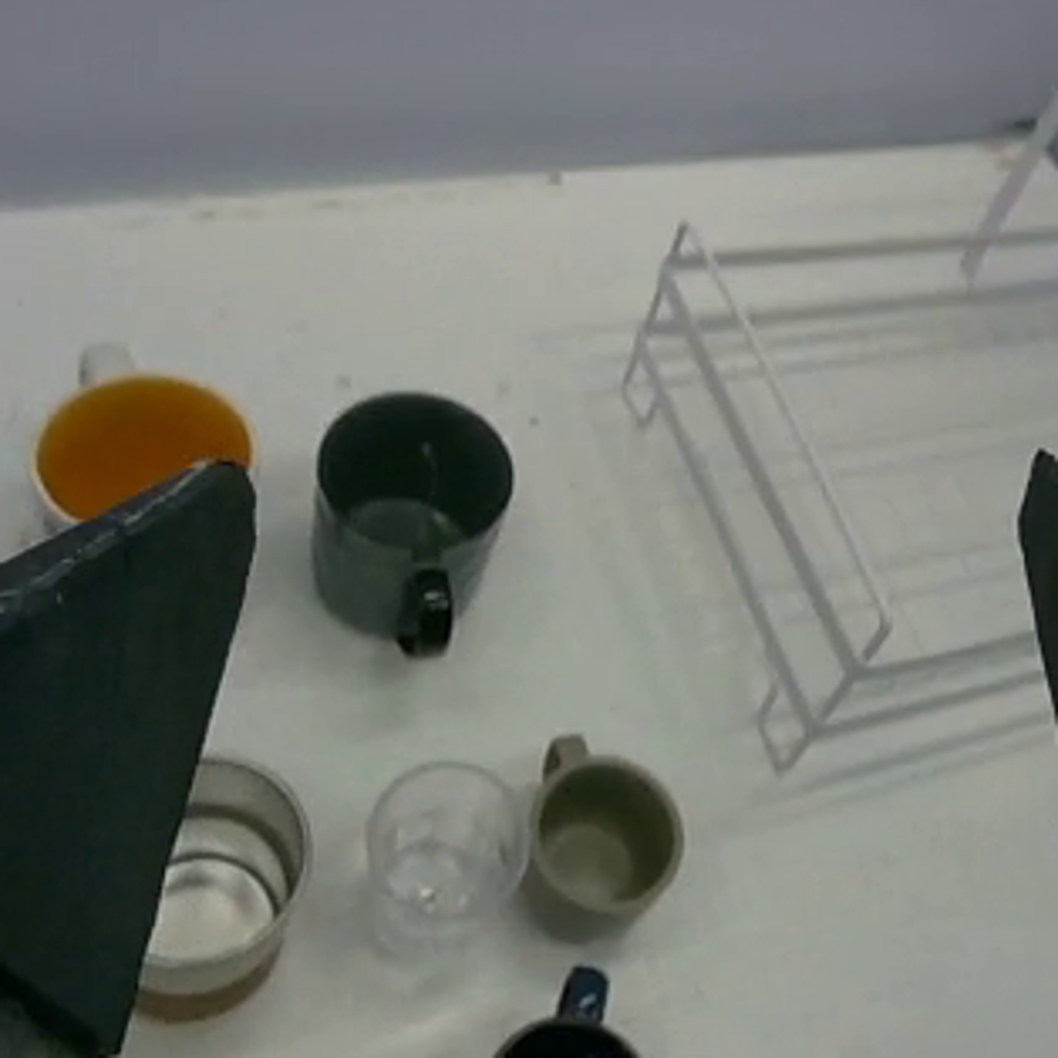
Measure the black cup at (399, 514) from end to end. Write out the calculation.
True size ~ 11.3 cm
Endpoints: (355, 625), (445, 399)
Size in pixels = sqrt((445 - 355)**2 + (625 - 399)**2) = 243 px
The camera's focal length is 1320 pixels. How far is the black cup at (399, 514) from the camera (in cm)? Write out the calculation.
Depth = focal length * true size / size in pixels = 1320 * 11.3 / 243 = 61.4 cm
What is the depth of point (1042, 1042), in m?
0.589
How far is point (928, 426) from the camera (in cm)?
83.8
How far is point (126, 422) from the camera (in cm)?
55.0
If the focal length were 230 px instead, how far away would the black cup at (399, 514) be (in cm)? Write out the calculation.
Depth = focal length * true size / size in pixels = 230 * 11.3 / 243 = 10.7 cm
